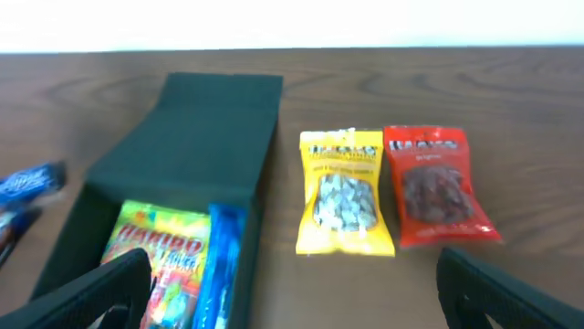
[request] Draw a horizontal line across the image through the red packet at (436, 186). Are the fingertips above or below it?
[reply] In the image, the fingertips are below the red packet at (436, 186).
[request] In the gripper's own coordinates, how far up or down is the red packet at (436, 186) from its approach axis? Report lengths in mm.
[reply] Move 106 mm down.
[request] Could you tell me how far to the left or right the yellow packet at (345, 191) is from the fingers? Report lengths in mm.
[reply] From here, 68 mm to the right.
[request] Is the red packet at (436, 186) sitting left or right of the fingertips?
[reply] That's right.
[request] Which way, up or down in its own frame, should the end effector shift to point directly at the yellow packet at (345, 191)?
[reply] It's down.
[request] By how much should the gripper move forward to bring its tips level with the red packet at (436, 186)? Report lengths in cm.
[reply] Something like 24.6 cm.
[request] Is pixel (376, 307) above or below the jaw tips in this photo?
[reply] In the photo, pixel (376, 307) is below the jaw tips.
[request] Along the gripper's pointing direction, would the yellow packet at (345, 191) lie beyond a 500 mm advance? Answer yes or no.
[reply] no
